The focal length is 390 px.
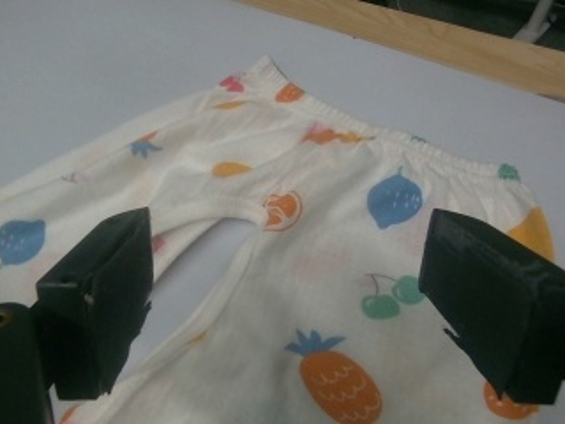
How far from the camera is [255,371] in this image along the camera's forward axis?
0.157 meters

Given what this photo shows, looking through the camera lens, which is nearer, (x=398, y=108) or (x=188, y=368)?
(x=188, y=368)

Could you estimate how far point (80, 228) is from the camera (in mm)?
206

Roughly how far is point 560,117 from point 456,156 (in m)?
0.077

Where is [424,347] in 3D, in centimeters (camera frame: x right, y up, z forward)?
(5.8, -5.6, 16.3)

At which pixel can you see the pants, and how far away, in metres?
[299,230], 0.194 metres

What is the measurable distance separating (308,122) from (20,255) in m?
0.188

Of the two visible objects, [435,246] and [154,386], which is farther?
[154,386]

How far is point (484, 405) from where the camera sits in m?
0.145

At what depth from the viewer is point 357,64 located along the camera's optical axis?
29.5 centimetres

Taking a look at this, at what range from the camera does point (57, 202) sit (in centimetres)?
21.8

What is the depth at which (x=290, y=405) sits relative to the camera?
0.494ft

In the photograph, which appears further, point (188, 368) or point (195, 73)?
point (195, 73)

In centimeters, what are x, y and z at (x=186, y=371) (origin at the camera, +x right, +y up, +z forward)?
(-4.0, -6.6, 15.6)

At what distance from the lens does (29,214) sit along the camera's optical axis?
0.213m

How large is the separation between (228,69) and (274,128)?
82 millimetres

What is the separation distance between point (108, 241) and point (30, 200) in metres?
0.189

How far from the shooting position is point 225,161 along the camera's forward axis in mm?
222
